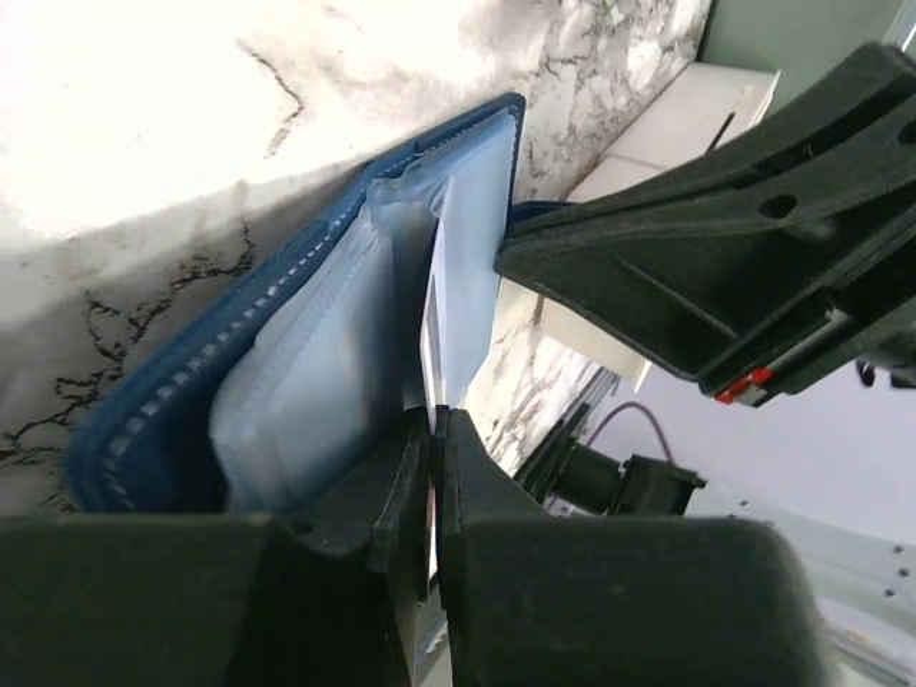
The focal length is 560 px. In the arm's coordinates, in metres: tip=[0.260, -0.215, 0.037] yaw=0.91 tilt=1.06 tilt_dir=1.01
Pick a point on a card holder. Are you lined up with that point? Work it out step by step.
Card holder: at (140, 457)
Where the gripper would land if lowered straight down: (358, 385)
Gap right in the image ≈ -0.061 m
Gap up in the image ≈ 0.059 m (as if seen from straight overhead; perspective puts the point's pixel below the landing spot)
Image right, in the arm's axes = (cos(yaw), sin(yaw)) = (cos(0.91), sin(0.91)) = (0.614, 0.790)
Image up, in the arm's axes = (-sin(yaw), cos(yaw)) = (-0.790, 0.614)
Move = gap right · image right + gap up · image up = -0.061 · (0.614, 0.790) + 0.059 · (-0.790, 0.614) = (-0.084, -0.012) m
New position = tip + move = (0.260, -0.215) + (-0.084, -0.012) = (0.176, -0.227) m
Distance to move = √((-0.084)² + (-0.012)²) = 0.085 m
Lined up (within 0.02 m)? 0.085 ≥ 0.02, so no
